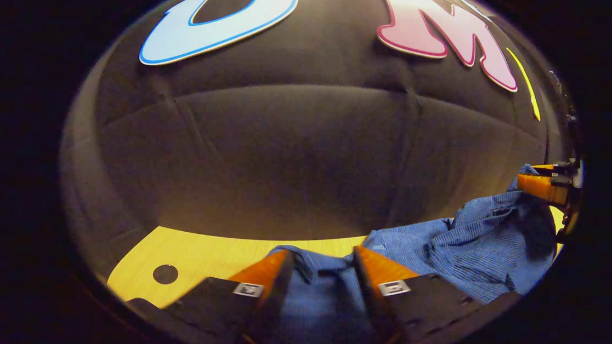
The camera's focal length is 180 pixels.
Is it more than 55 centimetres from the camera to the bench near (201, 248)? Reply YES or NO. NO
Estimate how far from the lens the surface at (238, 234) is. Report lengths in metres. It's 0.271 metres away.
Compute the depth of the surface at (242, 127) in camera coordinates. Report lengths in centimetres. Roughly 21.7 centimetres.
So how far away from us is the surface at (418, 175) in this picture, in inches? Depth: 8.8 inches.
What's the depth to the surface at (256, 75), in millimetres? I'd say 194 millimetres.
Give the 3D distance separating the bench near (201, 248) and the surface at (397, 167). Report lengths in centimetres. The distance is about 37.0 centimetres.
